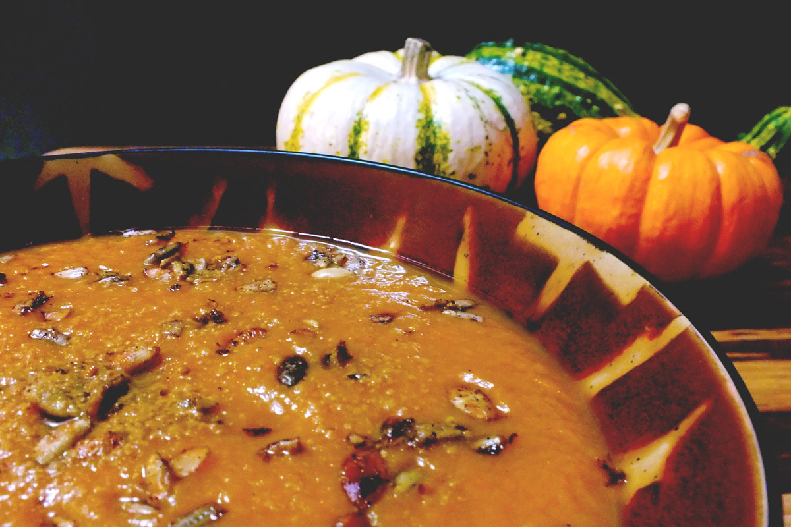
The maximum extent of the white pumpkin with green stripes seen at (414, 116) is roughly 9.3 cm.
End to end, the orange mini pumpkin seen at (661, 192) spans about 7.9 cm.
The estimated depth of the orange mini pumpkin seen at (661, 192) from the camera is 20.7 cm.
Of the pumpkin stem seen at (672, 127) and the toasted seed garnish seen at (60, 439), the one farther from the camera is the pumpkin stem.
